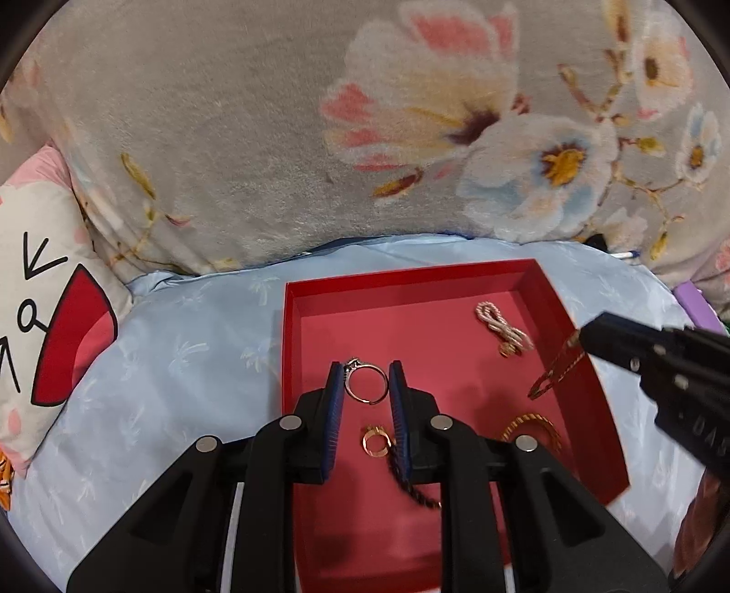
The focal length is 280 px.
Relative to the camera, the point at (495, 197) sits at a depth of 28.8 cm.
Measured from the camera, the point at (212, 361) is 23.9 cm away.
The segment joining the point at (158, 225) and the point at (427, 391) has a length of 36.1 cm.
